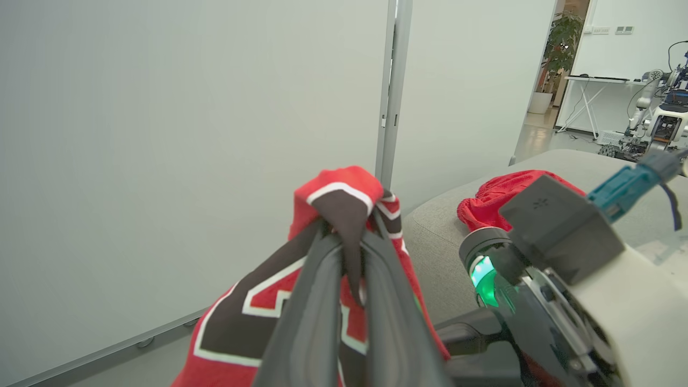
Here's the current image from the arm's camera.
The camera sees point (386, 109) at a depth of 76 cm.
The range from the camera to point (178, 67) is 42 cm.
The distance from the camera to point (232, 162) is 54 cm.
Judging by eye, point (82, 335) is 47 cm from the camera.
The distance between the camera and point (561, 120) comes out to 317 cm.
